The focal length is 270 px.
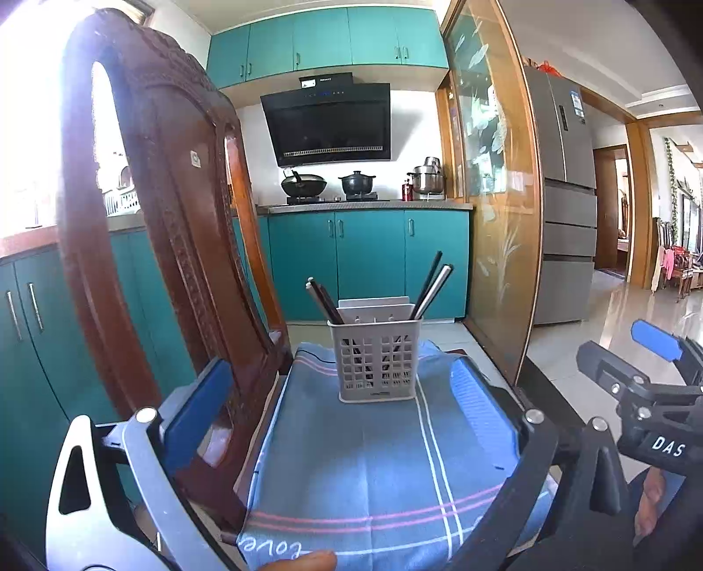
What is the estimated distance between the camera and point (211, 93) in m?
0.344

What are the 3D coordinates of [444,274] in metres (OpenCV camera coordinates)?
(0.143, -0.014, 0.353)

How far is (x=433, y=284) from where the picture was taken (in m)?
0.366

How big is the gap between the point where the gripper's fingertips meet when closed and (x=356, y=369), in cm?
32.3

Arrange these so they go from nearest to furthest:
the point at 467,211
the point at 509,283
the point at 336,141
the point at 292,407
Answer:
the point at 292,407, the point at 509,283, the point at 467,211, the point at 336,141

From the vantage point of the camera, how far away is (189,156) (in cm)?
28.7

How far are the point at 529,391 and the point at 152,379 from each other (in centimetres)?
135.2

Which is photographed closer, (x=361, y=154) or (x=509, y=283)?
(x=509, y=283)

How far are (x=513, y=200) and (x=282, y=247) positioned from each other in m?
1.364

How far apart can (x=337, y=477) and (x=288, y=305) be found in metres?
1.559

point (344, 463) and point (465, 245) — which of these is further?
point (465, 245)

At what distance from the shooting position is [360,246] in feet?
5.464

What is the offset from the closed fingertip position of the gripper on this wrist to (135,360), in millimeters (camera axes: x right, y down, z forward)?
(-151, 22, 22)

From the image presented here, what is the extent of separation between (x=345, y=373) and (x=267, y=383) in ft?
0.424

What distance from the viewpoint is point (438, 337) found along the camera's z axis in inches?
62.90

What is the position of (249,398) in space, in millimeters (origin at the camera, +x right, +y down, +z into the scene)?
(-124, 156, 333)

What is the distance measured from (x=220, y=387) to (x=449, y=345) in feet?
5.176

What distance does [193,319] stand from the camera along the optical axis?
0.872 ft

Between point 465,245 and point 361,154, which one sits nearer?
point 465,245

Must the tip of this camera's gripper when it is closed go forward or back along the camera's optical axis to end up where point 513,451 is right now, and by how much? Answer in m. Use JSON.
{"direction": "back", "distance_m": 0.075}

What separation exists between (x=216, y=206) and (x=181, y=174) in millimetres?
103

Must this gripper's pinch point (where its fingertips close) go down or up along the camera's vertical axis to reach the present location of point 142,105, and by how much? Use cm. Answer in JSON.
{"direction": "up", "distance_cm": 21.9}

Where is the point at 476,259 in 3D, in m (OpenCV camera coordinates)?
(0.862, -0.155, 1.568)

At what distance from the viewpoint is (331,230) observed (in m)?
1.654

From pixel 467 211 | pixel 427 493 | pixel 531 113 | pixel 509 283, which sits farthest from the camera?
pixel 467 211

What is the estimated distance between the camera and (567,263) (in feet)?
4.510

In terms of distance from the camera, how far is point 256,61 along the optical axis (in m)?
1.438
